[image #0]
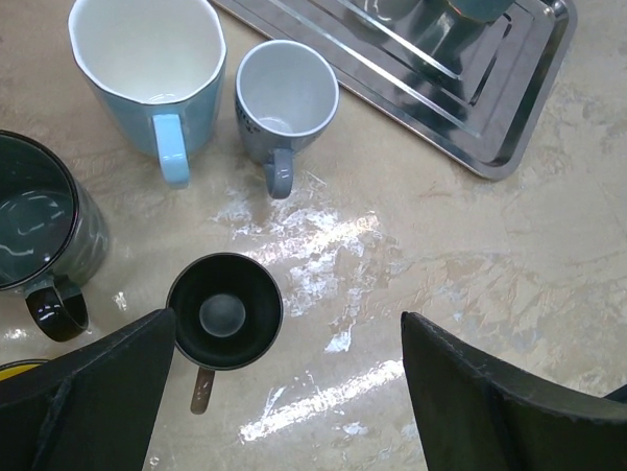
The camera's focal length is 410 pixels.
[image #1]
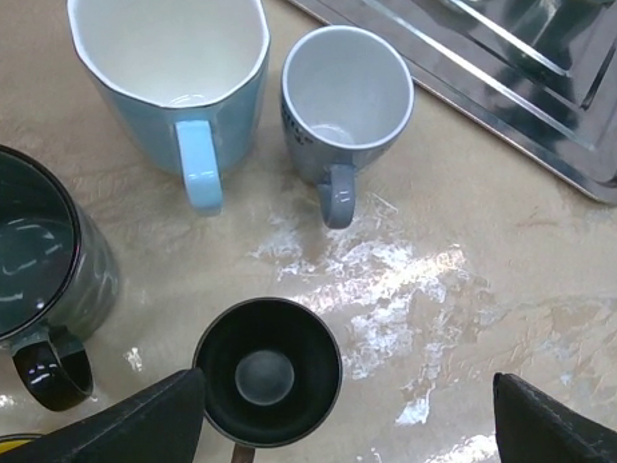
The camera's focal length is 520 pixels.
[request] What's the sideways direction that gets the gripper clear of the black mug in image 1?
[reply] right
